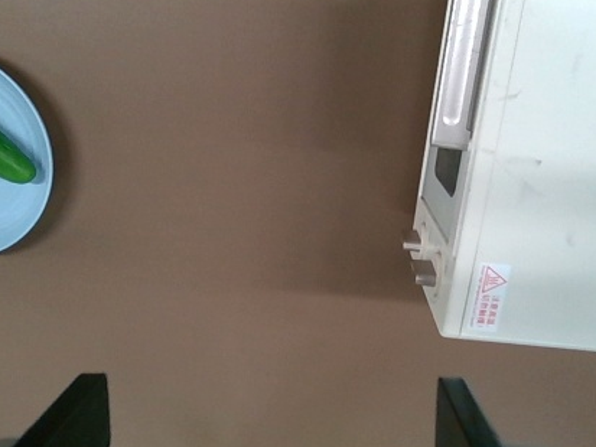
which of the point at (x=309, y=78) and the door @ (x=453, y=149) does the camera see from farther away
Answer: The point at (x=309, y=78), by depth.
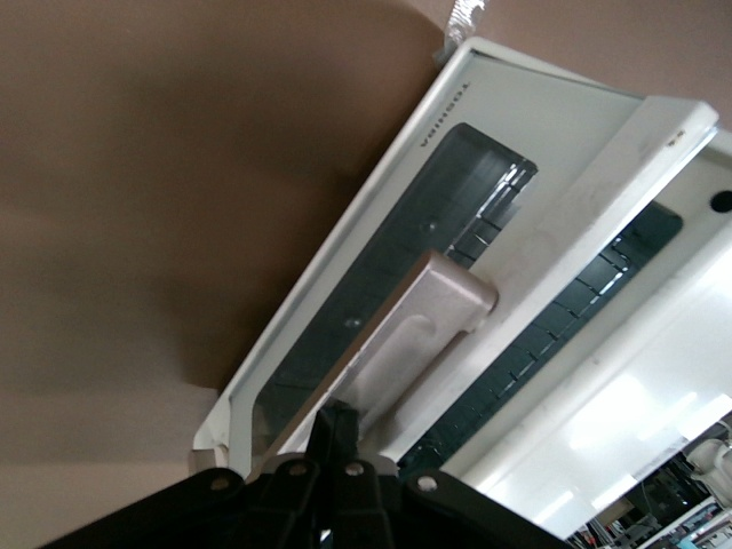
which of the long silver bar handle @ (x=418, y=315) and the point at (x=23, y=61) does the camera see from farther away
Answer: The point at (x=23, y=61), by depth.
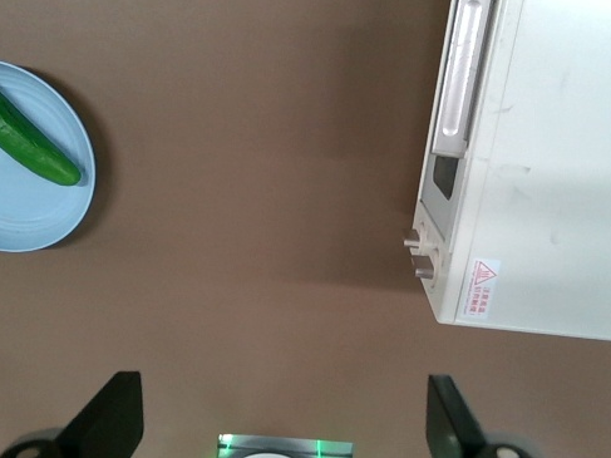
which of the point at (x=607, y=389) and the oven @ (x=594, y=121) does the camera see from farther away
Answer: The point at (x=607, y=389), by depth.
